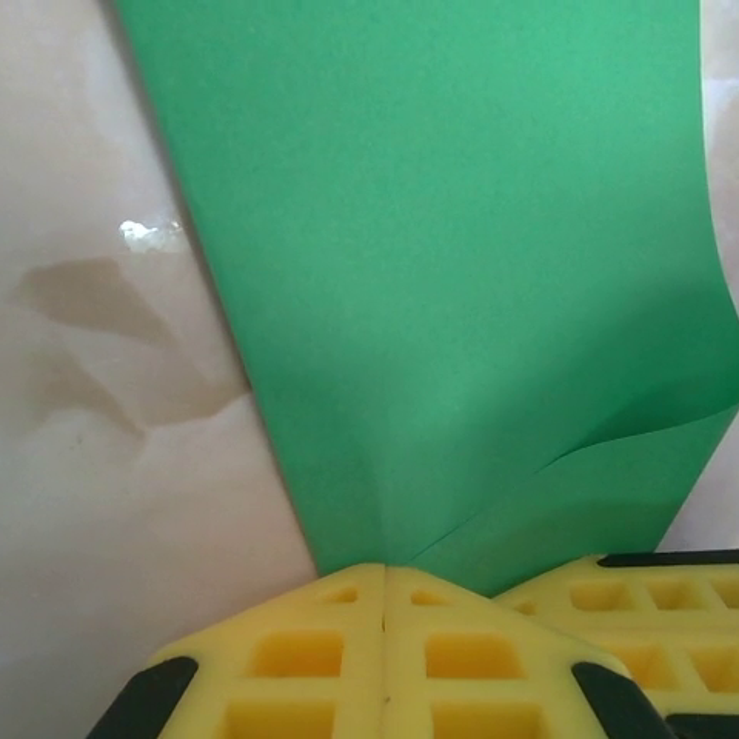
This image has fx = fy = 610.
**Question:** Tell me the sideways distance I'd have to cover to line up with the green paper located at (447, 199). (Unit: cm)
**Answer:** 0.8 to the right

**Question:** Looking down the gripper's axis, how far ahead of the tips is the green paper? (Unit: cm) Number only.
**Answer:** 1.9

